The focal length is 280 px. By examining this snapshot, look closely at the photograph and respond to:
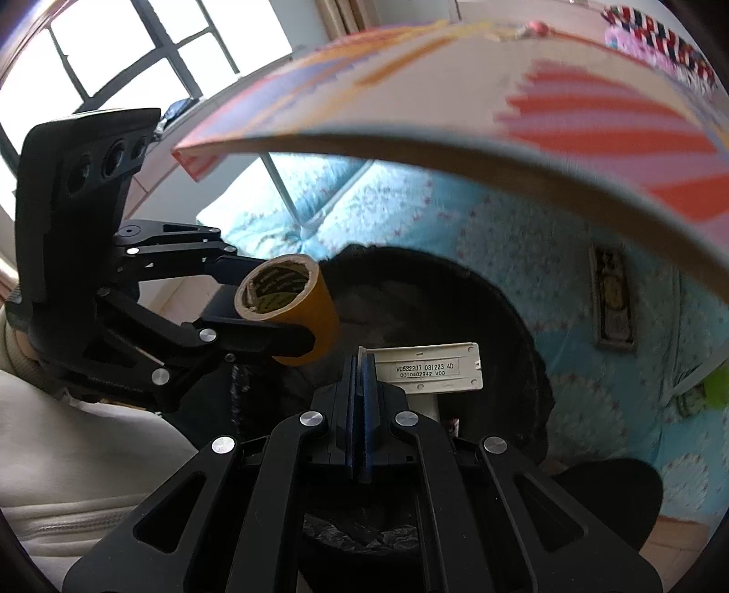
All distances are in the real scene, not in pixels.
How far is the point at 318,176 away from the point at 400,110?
1.658 ft

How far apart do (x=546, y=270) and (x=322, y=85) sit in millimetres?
340

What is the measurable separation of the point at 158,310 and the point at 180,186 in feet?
2.344

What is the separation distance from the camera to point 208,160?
35.3 cm

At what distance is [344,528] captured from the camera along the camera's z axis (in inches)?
5.78

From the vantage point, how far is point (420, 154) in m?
0.104

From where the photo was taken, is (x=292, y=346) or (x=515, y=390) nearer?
(x=292, y=346)

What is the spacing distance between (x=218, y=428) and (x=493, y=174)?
26.7 cm

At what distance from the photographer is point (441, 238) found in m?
0.388

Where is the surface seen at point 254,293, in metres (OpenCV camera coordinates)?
(-0.059, -0.003, 0.143)

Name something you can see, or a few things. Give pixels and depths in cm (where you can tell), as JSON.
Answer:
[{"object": "flat white plastic cover", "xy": [433, 368], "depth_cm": 12.6}, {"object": "white sleeve", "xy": [82, 456]}]

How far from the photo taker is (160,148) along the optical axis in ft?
3.054

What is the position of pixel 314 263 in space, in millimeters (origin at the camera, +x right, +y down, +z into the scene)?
(-25, -17, 138)

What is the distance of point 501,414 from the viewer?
16.6cm

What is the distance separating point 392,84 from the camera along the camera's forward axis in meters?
0.149

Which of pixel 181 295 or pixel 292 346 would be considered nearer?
pixel 292 346

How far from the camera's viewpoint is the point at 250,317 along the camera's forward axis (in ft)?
0.398

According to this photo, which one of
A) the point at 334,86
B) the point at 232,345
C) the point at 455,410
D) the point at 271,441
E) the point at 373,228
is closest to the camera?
the point at 271,441
